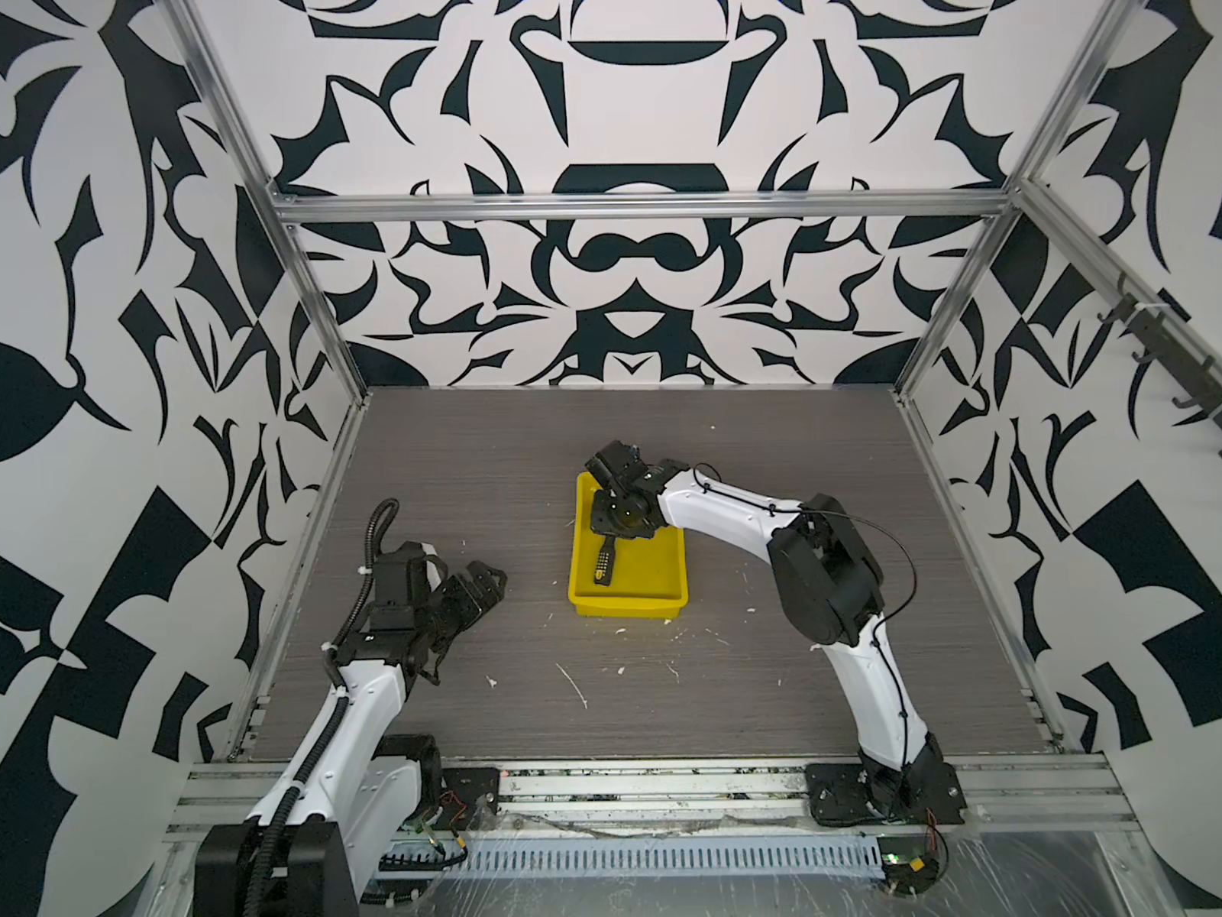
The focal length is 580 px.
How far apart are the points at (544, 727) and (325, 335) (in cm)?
83.0
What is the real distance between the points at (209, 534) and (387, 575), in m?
0.356
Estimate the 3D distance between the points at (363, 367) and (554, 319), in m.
0.433
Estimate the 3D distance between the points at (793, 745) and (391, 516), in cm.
62.5
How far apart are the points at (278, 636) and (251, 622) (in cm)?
5.2
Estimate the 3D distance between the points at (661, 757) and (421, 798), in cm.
31.5
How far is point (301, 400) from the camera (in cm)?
106.7
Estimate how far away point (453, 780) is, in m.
0.762
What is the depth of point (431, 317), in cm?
114.4
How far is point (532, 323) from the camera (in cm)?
115.4
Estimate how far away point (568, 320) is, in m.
1.153
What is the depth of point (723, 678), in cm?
85.9
